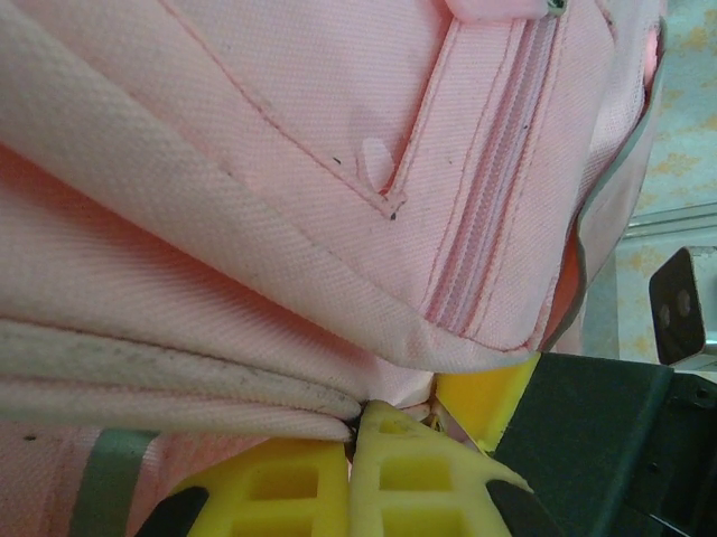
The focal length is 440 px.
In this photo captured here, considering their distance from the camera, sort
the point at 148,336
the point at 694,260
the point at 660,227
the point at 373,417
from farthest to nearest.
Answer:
the point at 660,227, the point at 694,260, the point at 373,417, the point at 148,336

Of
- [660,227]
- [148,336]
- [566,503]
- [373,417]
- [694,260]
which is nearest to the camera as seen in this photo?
[148,336]

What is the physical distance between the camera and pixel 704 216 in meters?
0.674

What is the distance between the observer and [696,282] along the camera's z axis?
15.8 centimetres

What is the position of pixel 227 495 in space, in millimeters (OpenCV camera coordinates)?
(-18, 32, 61)

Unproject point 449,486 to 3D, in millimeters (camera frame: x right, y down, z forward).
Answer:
(14, 32, 64)

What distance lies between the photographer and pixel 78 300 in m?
0.055

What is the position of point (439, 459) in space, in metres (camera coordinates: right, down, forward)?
(0.014, 0.030, 0.070)

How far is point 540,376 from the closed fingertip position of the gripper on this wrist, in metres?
0.068

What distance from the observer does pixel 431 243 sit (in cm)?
9.8

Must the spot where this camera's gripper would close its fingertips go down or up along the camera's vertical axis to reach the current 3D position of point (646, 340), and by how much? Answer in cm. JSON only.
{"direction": "down", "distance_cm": 7.7}

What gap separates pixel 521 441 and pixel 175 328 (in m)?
0.105

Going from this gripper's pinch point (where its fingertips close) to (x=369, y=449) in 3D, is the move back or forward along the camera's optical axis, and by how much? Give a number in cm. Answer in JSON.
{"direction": "back", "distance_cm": 2.1}

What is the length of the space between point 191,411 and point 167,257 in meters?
0.023

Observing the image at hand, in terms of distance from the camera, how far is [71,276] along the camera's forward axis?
0.055 metres

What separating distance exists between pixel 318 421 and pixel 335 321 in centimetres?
1.7

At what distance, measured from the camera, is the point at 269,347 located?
0.072 metres

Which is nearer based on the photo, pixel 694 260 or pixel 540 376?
pixel 540 376

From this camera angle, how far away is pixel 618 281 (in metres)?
0.747

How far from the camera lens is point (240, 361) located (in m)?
0.069

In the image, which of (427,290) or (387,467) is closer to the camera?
(387,467)

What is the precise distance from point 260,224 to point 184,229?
11mm

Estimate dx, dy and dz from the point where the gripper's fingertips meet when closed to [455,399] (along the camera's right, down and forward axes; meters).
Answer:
(0.031, 0.007, 0.045)

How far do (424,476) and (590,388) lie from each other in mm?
81

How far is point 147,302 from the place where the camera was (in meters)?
0.061

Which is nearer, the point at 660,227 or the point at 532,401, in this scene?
the point at 532,401
